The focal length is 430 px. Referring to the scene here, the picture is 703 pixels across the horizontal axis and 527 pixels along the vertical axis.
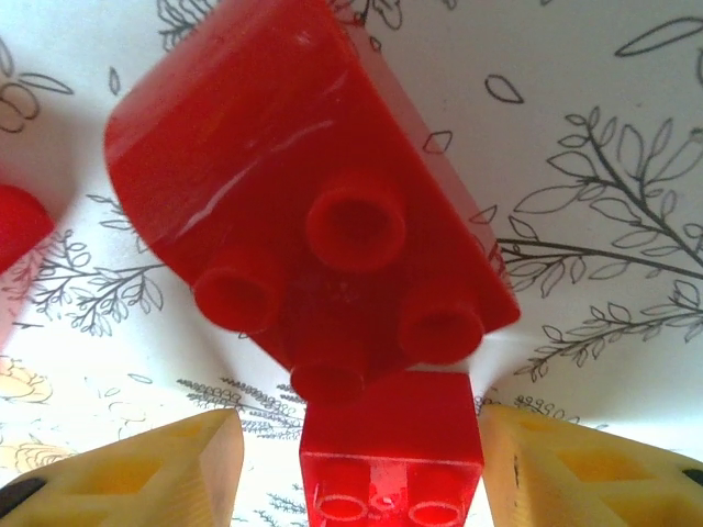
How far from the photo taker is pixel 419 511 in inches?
3.16

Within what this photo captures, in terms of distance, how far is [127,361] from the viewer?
0.09 metres

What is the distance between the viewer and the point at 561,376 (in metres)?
0.08

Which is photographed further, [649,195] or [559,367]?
[559,367]

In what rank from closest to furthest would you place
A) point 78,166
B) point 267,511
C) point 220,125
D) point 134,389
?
point 220,125 → point 78,166 → point 134,389 → point 267,511

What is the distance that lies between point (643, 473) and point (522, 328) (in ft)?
0.09

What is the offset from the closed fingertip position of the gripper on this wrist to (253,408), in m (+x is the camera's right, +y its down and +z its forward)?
(-0.024, -0.002, 0.005)

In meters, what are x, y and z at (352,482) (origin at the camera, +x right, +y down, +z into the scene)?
(0.000, 0.039, 0.076)

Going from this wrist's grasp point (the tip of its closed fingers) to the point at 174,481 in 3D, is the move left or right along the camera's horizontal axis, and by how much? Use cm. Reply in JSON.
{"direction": "left", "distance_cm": 2.8}

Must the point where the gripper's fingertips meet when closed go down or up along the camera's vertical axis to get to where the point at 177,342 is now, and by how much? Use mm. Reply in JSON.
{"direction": "up", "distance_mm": 20}

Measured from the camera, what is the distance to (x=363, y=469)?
0.08 metres

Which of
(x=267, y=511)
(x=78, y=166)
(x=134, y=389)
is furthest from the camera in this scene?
(x=267, y=511)

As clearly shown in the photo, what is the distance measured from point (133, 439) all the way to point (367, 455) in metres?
0.04

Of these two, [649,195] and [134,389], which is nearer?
[649,195]

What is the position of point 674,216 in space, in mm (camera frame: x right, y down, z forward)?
(47, -7, 63)

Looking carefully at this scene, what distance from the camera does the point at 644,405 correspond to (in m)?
0.09

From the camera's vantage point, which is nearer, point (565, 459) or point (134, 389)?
point (565, 459)

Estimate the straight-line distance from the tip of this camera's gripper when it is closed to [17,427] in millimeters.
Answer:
91

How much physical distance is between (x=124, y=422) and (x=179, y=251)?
0.261 ft

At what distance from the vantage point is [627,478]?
0.07 m

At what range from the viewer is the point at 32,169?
6.6cm

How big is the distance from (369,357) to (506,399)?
0.05m

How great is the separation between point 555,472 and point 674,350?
0.04 meters

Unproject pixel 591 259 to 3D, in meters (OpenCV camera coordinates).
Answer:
(0.038, -0.001, 0.068)

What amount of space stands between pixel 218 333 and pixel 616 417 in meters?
0.09

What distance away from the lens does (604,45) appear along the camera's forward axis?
5.0 centimetres

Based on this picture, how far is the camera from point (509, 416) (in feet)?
0.27
